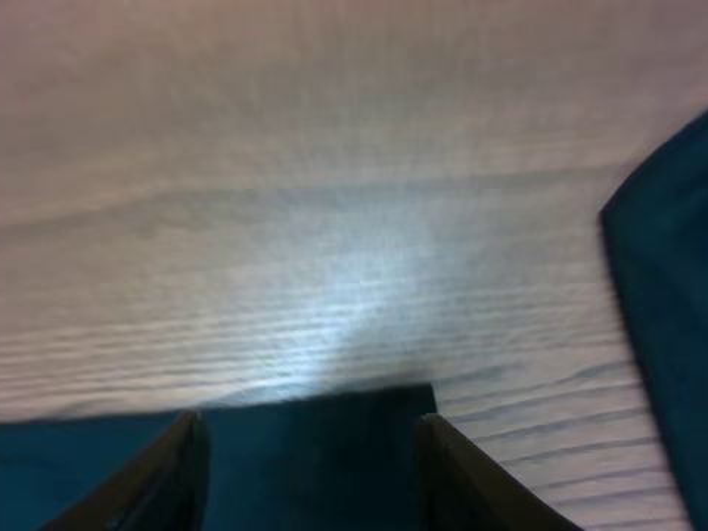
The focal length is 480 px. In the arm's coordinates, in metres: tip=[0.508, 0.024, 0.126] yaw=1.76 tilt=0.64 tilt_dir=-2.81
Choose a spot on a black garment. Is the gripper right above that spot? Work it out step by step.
Black garment: at (693, 213)
Going straight down, the gripper lands at: (337, 396)
Gap right in the picture: about 0.152 m
Gap up in the picture: about 0.078 m
Picture right, in the arm's axes = (cos(yaw), sin(yaw)) = (cos(1.76), sin(1.76)) = (-0.188, 0.982)
Picture up, in the arm's axes = (-sin(yaw), cos(yaw)) = (-0.982, -0.188)
Move = gap right * picture right + gap up * picture up = 0.152 * (-0.188, 0.982) + 0.078 * (-0.982, -0.188) = (-0.105, 0.135) m
Goal = tip + move = (0.508, 0.024) + (-0.105, 0.135) = (0.403, 0.159) m
Length of the move = sqrt((-0.105)^2 + 0.135^2) = 0.171 m
Lined up (within 0.02 m)? 0.171 >= 0.02, so no
